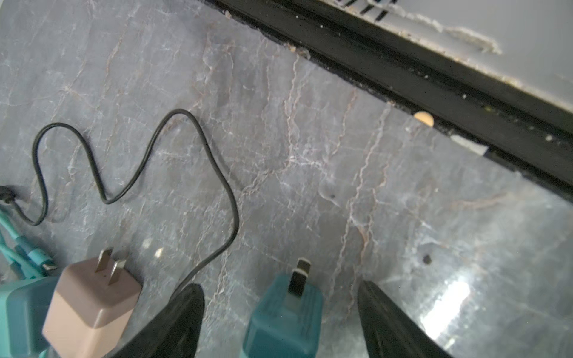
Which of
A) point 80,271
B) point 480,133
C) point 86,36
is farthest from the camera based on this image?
point 86,36

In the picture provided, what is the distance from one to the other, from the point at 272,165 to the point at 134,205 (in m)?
0.104

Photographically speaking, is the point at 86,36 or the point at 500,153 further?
the point at 86,36

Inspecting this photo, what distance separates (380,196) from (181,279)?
128 mm

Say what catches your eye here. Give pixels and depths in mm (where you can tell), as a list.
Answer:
- black cable (236, 217)
- pink plug (92, 303): 113 mm
- teal plug (282, 319): 78 mm

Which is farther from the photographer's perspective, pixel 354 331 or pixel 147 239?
pixel 147 239

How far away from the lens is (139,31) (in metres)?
0.148

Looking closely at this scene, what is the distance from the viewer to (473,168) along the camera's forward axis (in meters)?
0.091

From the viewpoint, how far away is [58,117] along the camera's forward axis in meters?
0.167

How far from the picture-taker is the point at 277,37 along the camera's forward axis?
0.124 metres

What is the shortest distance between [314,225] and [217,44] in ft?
0.402

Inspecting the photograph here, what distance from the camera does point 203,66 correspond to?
13.2cm

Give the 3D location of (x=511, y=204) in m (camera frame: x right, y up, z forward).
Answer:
(0.101, -0.011, 0.087)

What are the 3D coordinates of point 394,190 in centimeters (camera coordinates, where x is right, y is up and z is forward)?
(5.7, -0.6, 9.9)

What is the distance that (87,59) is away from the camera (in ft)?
0.530

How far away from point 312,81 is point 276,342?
0.116 m

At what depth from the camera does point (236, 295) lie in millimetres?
118

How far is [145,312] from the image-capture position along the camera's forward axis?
0.438 ft
